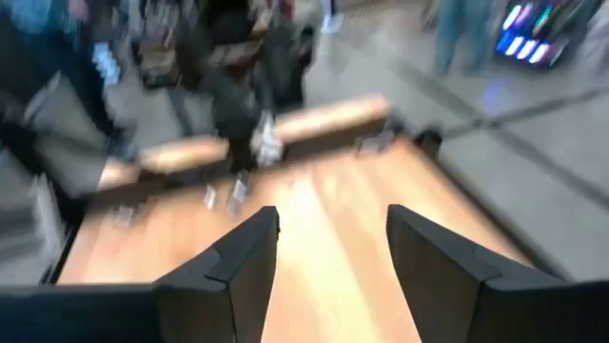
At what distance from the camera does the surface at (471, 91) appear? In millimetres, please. 2605
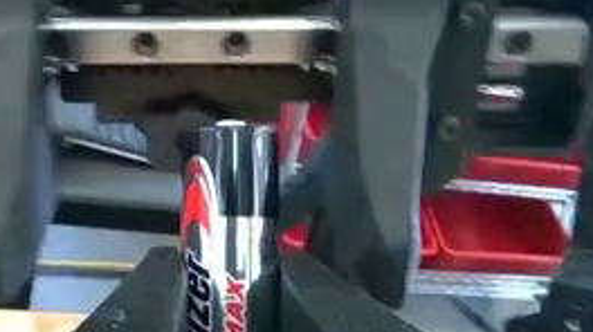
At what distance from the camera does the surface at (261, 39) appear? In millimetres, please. 162
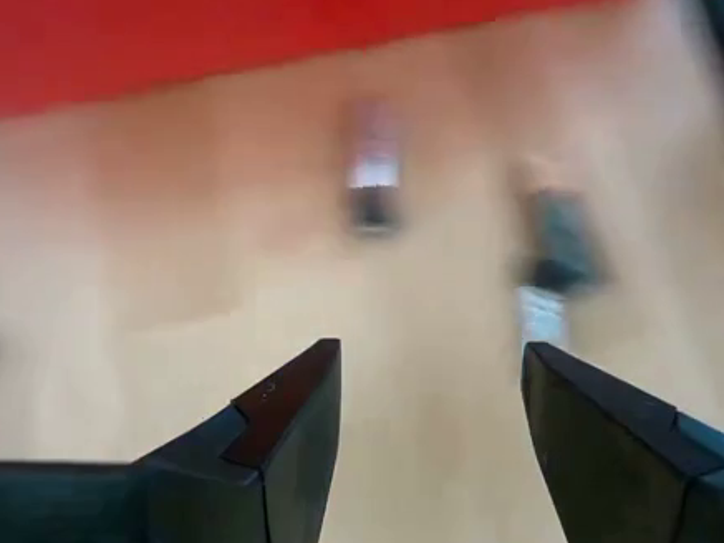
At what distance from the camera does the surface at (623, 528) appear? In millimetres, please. 68
